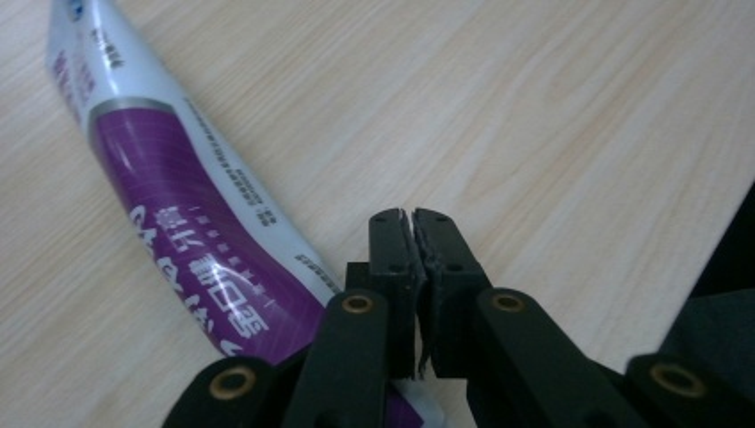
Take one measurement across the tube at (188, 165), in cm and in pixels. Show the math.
Actual size ≈ 3.3 cm
Opposite edges: (129, 213), (223, 139)
Size in pixels = √((223 - 129)² + (213 - 139)²) = 120 px
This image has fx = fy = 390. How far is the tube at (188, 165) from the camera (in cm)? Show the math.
Depth = focal length × actual size / size in pixels = 390 × 3.3 / 120 = 10.7 cm
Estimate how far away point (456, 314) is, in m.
0.075
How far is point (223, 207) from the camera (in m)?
0.107
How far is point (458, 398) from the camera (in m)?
0.092
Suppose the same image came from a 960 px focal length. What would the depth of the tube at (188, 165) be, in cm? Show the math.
Depth = focal length × actual size / size in pixels = 960 × 3.3 / 120 = 26.4 cm
